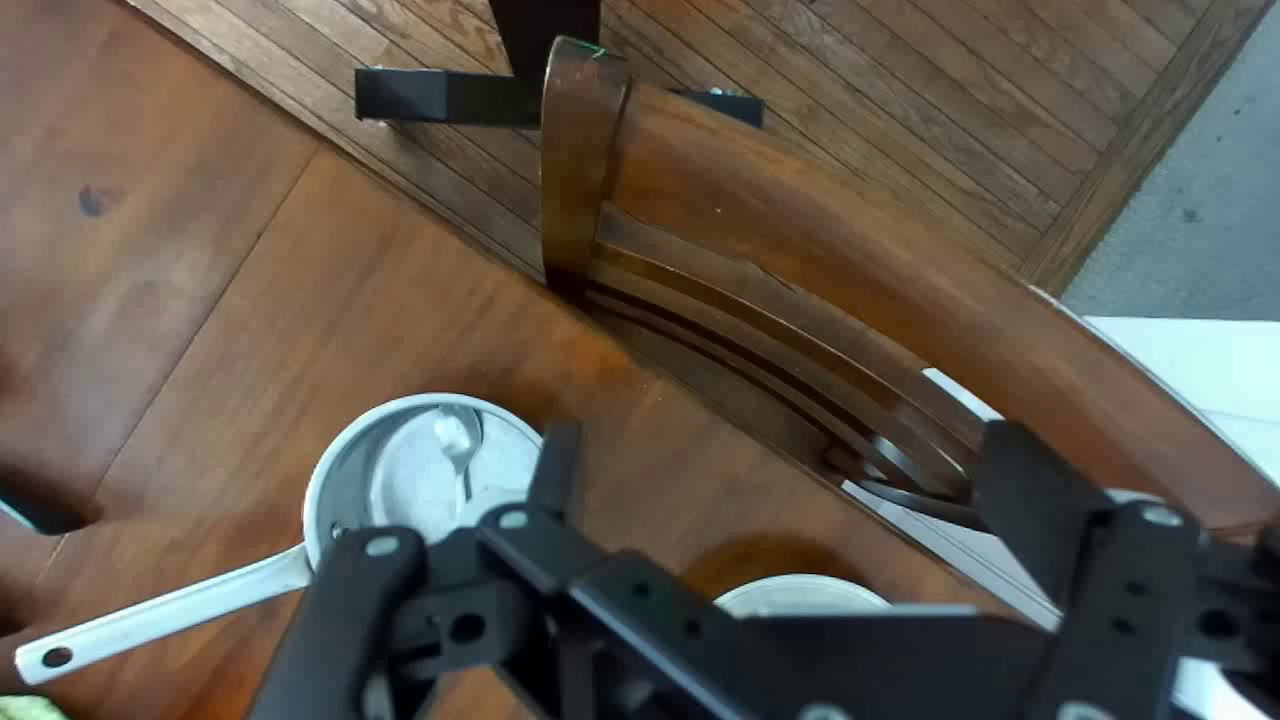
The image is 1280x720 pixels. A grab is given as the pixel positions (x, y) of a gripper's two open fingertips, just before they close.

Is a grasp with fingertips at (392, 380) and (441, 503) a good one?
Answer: Yes

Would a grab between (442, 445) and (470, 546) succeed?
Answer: No

